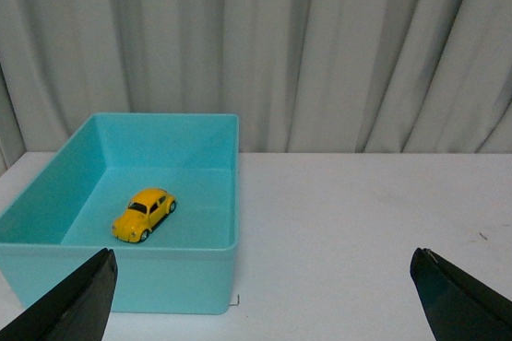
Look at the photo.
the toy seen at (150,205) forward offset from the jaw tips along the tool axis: 0.305 metres
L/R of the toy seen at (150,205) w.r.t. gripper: left
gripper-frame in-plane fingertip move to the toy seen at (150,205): 0.103 metres left and 0.198 metres down
